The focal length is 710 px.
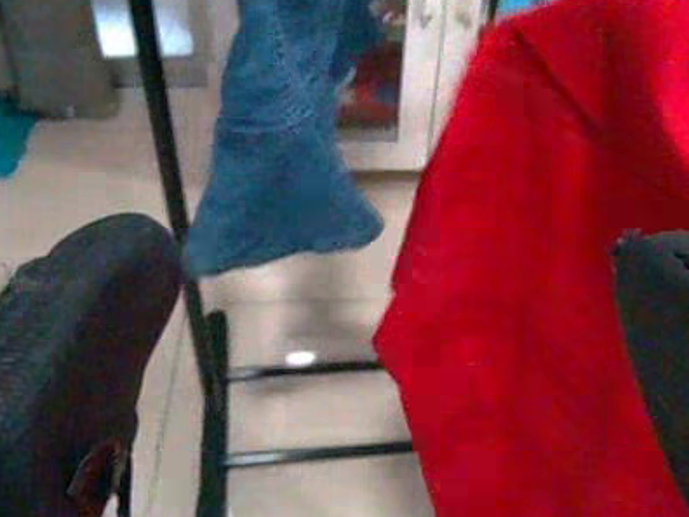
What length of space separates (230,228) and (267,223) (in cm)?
2.9

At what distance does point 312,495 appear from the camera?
92.4 centimetres

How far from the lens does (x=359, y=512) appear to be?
910 mm

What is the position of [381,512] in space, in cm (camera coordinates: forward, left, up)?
(91.1, -4.7, -31.7)

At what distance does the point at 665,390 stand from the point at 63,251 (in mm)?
75

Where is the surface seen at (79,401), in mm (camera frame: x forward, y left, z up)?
(71, 26, -14)

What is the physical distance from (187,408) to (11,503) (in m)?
0.980

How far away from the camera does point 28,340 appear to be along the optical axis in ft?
0.218

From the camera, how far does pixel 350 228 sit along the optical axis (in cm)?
55.8

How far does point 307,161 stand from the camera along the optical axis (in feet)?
1.630

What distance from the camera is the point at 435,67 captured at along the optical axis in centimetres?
124.3

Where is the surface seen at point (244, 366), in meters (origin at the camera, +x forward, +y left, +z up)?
(1.065, 0.149, -0.160)

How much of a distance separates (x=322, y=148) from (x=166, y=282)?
41.4 centimetres

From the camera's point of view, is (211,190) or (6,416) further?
(211,190)

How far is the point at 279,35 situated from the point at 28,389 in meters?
0.437

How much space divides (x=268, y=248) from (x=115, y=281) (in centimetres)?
46.6

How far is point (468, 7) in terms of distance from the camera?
3.763 feet

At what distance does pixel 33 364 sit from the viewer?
6.5 cm

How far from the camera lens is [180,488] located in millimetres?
924
